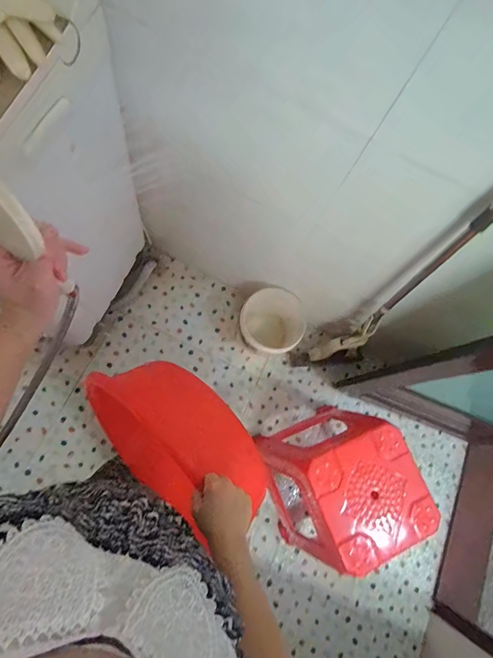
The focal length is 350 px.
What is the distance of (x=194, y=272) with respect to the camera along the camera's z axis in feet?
4.746

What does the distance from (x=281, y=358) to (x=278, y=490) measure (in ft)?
1.589

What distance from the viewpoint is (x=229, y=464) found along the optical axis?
722 mm

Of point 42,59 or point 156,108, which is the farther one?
point 156,108

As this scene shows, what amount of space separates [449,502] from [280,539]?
2.302 feet

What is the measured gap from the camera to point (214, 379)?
1.334m

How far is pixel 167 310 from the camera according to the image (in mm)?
1371

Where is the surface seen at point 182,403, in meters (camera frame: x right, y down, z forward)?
(-0.146, 0.170, 0.796)

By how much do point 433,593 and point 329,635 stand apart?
41.5 cm

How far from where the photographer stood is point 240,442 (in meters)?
0.742

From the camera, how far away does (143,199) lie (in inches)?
39.28

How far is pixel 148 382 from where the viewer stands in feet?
2.639

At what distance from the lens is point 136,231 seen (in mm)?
1180

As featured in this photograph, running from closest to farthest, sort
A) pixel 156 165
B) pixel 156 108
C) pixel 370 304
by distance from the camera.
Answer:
pixel 156 108, pixel 156 165, pixel 370 304

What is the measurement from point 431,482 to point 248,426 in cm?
75.8

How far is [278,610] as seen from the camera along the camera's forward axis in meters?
1.151

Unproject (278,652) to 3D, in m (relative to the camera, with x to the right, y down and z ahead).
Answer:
(0.102, 1.036, 1.112)

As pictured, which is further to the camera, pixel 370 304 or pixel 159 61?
pixel 370 304

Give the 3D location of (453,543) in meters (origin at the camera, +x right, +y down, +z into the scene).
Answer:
(0.778, 0.806, 1.301)

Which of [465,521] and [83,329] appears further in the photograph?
[465,521]

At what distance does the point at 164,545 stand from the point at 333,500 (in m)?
0.600

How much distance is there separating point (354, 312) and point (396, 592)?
39.29 inches

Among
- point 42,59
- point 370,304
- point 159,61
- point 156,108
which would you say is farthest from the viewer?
point 370,304
